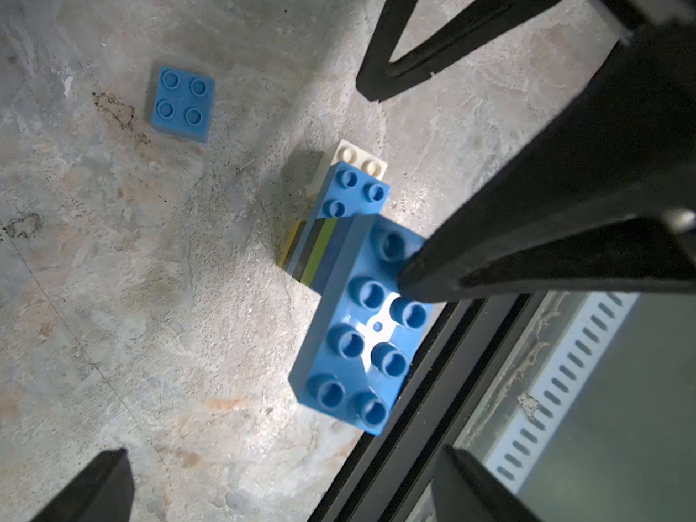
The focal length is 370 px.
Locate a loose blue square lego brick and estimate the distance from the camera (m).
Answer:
[183, 103], 0.201 m

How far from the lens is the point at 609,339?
1.096 ft

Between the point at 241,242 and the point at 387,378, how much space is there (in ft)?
0.48

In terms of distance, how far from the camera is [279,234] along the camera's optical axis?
24.6 cm

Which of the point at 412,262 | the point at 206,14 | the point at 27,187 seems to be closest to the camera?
the point at 412,262

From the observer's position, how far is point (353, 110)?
0.26m

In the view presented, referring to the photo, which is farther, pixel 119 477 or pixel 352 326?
pixel 352 326

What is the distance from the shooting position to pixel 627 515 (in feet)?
1.17

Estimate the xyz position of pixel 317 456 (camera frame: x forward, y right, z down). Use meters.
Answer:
(0.267, -0.024, 0.131)

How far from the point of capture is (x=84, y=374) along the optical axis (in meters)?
0.21

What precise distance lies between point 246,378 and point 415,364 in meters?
0.12

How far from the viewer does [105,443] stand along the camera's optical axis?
0.717ft

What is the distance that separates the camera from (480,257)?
0.09 meters

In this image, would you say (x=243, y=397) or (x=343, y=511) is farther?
(x=343, y=511)

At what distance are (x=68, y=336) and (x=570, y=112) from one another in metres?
0.26

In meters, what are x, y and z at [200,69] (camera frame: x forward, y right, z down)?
(0.221, -0.094, -0.114)

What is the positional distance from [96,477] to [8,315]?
0.19 m

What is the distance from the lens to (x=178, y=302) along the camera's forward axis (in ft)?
0.75
